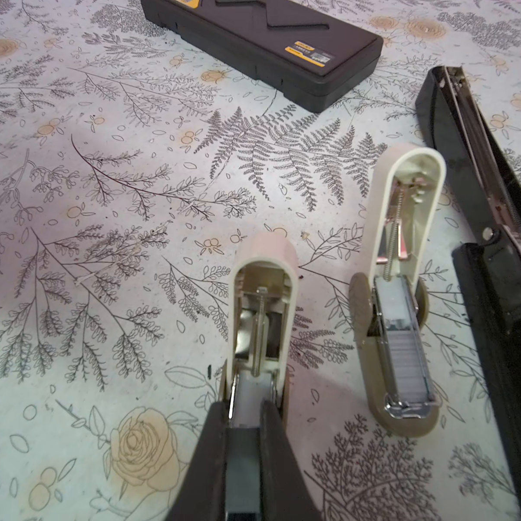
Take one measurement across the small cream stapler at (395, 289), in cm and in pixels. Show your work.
Real size ≈ 10.9 cm
Edges: (392, 431), (399, 144)
Size in the image = sqrt((399 - 392)^2 + (431 - 144)^2) = 287 px
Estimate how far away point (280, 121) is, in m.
0.232
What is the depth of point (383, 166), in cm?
11.8
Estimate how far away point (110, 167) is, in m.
0.212
